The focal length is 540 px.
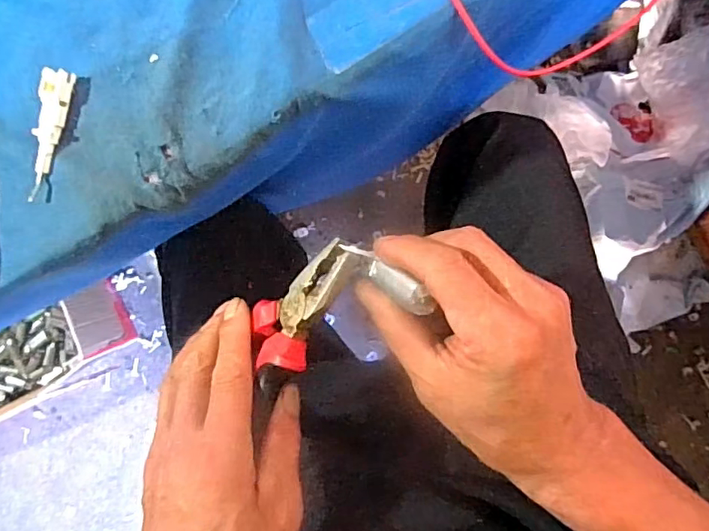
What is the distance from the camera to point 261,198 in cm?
60.6

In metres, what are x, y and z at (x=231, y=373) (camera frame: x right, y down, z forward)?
(-0.065, 0.055, 0.290)

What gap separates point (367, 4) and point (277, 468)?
0.279 m

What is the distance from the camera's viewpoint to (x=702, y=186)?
873 millimetres

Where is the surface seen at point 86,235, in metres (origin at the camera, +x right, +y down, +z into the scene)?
(-0.177, -0.021, 0.354)

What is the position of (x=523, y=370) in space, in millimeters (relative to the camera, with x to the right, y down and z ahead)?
(73, 44, 244)

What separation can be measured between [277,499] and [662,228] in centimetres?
80.3

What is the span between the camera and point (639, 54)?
0.840 m

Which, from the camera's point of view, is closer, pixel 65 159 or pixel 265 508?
pixel 265 508

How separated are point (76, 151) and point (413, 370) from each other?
257 mm

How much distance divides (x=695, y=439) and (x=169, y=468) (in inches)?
37.72

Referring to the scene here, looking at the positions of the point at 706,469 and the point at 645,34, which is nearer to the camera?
the point at 645,34

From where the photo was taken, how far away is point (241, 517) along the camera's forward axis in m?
0.269

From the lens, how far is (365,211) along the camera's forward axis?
3.222 ft

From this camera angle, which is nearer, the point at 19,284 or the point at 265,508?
the point at 265,508

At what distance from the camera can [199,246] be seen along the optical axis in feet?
1.867

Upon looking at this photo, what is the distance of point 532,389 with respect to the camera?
0.815ft

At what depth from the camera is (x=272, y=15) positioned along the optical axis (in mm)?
334

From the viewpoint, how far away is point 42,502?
105.4cm

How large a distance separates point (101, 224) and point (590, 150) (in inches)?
27.50

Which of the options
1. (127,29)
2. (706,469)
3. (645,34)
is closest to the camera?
(127,29)

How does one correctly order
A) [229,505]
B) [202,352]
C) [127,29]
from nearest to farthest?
1. [229,505]
2. [202,352]
3. [127,29]

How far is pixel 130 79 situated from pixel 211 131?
0.065 m
